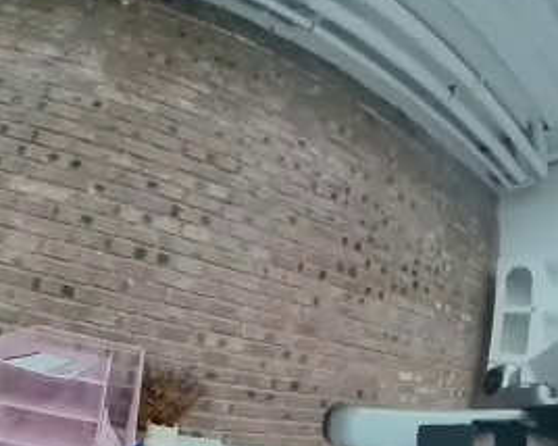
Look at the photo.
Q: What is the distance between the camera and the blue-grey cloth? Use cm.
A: This image doesn't seem to have a blue-grey cloth in it.
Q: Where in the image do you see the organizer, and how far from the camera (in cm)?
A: [57, 407], 41.1 centimeters
